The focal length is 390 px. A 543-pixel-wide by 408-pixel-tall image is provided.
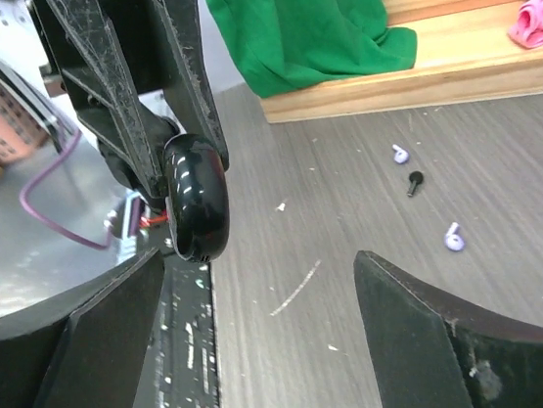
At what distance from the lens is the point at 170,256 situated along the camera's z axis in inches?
19.06

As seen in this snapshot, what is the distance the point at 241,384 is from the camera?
35.9cm

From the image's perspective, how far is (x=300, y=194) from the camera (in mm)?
489

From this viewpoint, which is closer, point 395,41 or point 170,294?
point 170,294

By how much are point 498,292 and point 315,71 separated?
353mm

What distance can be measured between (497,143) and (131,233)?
479 mm

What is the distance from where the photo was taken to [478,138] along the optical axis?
46.0 centimetres

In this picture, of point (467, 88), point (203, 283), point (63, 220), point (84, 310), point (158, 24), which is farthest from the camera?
point (63, 220)

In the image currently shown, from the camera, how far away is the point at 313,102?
0.550m

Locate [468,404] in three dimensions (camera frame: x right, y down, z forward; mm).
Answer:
(35, 36, 69)

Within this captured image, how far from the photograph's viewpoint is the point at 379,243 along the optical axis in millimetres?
411

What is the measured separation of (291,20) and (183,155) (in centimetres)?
46.7

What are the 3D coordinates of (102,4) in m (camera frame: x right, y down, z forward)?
(-0.073, -0.086, 0.164)

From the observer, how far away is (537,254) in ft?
1.162

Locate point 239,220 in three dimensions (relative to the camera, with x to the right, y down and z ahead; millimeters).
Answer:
(-42, 21, 492)

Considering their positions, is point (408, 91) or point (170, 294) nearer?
point (170, 294)

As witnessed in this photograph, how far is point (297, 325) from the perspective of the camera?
0.380 m

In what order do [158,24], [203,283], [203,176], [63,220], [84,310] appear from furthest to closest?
[63,220], [203,283], [158,24], [203,176], [84,310]

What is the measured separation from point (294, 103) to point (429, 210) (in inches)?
9.79

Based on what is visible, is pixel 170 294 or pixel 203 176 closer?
pixel 203 176

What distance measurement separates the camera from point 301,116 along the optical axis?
0.577 meters

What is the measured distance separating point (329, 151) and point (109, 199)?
351mm

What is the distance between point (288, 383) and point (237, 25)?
1.326 feet
